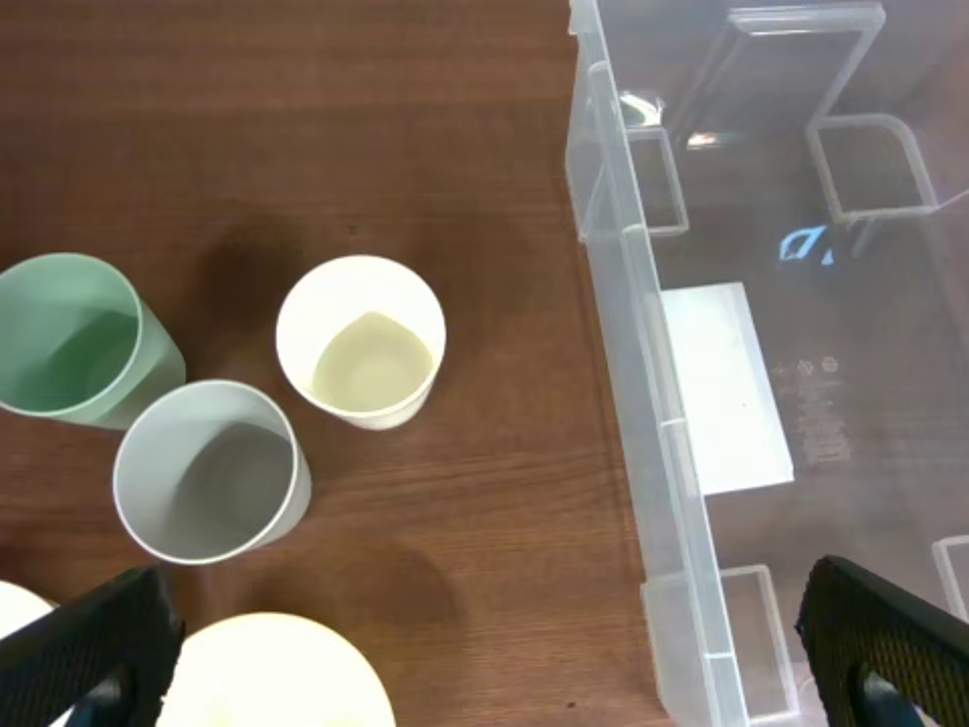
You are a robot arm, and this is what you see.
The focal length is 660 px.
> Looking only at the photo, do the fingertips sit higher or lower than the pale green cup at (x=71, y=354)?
lower
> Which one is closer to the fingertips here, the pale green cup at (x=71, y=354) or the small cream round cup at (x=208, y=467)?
small cream round cup
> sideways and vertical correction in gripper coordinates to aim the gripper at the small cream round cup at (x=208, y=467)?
left 0.152 m, down 0.128 m
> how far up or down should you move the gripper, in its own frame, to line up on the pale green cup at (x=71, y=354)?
down 0.076 m
